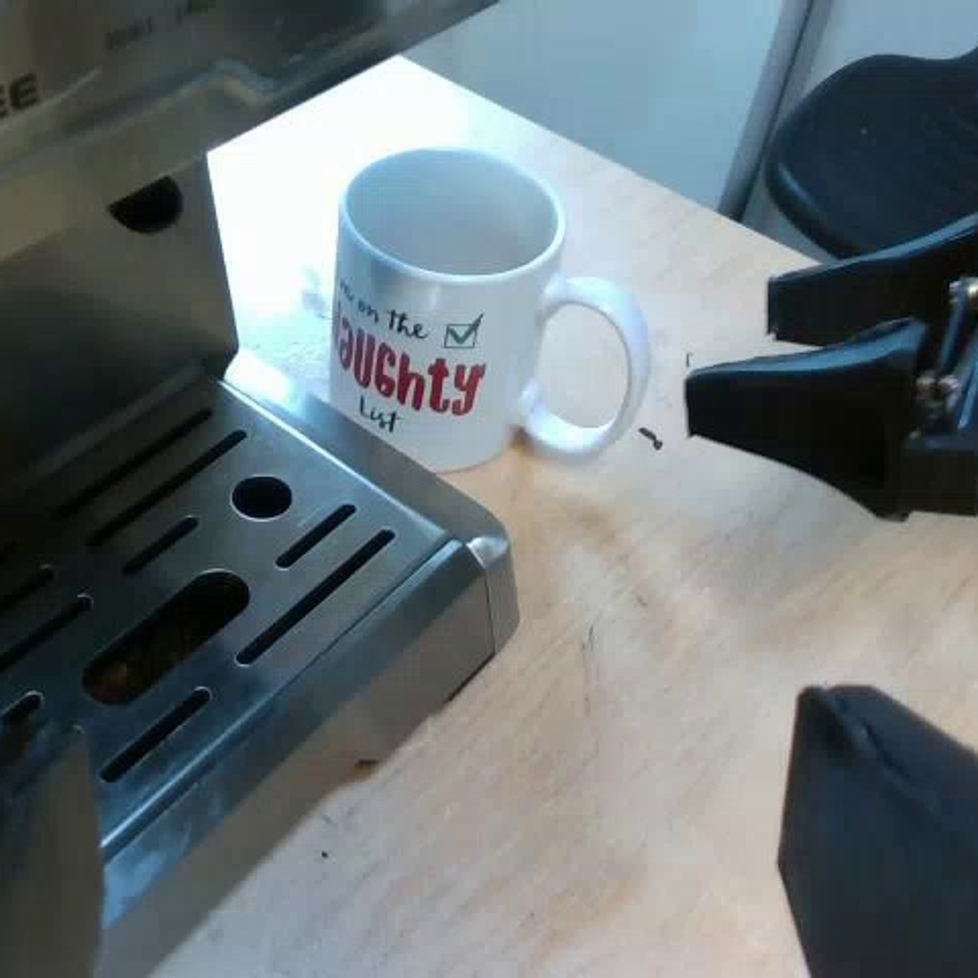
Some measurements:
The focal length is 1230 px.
Does the width of the mug at pixel column 439, row 306 exceed 54mm? Yes or no?
Yes.

checking depth order, the mug at pixel column 439, row 306 or the dark chair at pixel column 915, row 123 nearer the camera? Tell me briefly.
The mug, it seems.

